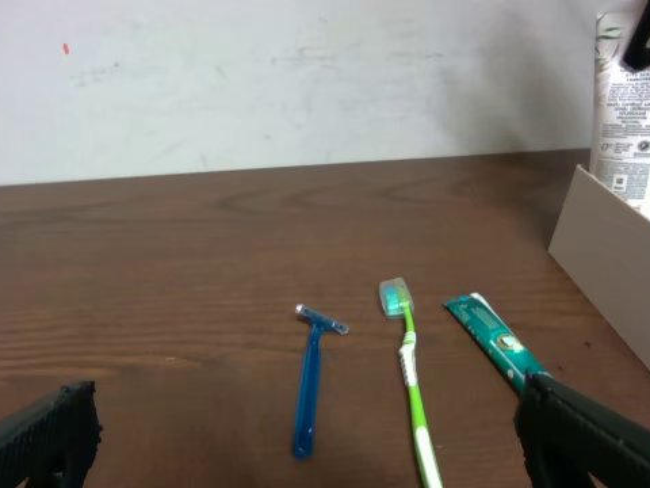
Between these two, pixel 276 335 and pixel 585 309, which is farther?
pixel 585 309

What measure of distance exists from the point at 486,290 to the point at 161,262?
1.002 feet

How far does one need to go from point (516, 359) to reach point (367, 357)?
3.97 inches

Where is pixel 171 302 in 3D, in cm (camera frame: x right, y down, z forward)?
(-13.4, 5.1, 37.5)

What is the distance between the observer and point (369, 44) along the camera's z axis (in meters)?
0.540

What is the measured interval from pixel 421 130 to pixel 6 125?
1.772 ft

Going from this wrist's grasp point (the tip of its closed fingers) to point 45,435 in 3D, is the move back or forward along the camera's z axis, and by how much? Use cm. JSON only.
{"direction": "back", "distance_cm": 1.8}

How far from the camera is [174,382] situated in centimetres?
30.3

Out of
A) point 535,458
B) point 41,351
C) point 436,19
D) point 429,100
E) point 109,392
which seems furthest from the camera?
point 429,100

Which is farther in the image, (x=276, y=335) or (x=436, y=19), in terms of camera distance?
(x=436, y=19)

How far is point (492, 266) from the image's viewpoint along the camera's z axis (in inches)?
16.74

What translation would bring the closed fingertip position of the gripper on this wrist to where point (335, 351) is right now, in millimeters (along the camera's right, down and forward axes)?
(14, 47, 236)

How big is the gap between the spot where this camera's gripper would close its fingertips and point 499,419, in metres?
0.237

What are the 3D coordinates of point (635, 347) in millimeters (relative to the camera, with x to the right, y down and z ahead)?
(224, 75, 329)

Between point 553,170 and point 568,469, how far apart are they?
24.25 inches

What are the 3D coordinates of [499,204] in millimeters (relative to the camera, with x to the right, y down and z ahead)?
(204, -47, 530)

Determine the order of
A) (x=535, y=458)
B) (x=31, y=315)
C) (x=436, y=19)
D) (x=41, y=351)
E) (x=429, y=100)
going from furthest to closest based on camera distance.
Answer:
(x=429, y=100), (x=436, y=19), (x=31, y=315), (x=41, y=351), (x=535, y=458)

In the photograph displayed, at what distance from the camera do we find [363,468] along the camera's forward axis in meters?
0.255

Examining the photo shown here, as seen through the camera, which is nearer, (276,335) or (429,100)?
(276,335)

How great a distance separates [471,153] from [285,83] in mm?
287

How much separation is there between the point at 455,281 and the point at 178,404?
257 millimetres

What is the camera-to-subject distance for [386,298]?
36.5 cm

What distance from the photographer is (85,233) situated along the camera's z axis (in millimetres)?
468

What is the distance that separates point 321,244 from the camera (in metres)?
0.454

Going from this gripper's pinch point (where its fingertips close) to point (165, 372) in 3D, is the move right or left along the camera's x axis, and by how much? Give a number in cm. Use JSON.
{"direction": "left", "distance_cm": 10.9}

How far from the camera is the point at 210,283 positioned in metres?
0.397

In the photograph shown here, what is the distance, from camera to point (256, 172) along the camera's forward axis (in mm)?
603
